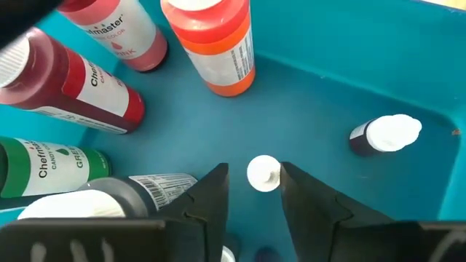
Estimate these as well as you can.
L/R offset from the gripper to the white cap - right by 6.4 centimeters
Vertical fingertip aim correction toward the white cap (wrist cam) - up
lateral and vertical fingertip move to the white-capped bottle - right by 0.4 centimeters, then down by 0.3 centimeters
